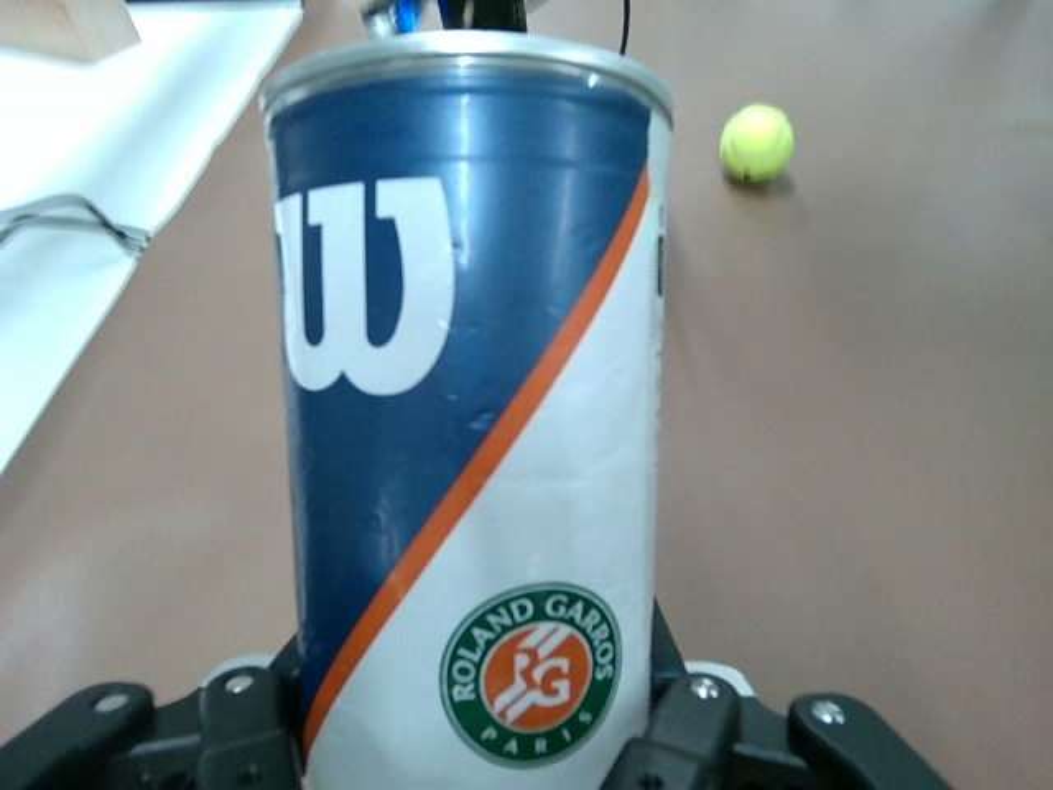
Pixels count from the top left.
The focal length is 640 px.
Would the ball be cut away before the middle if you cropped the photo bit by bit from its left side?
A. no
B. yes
A.
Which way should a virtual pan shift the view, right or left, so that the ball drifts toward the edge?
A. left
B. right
A.
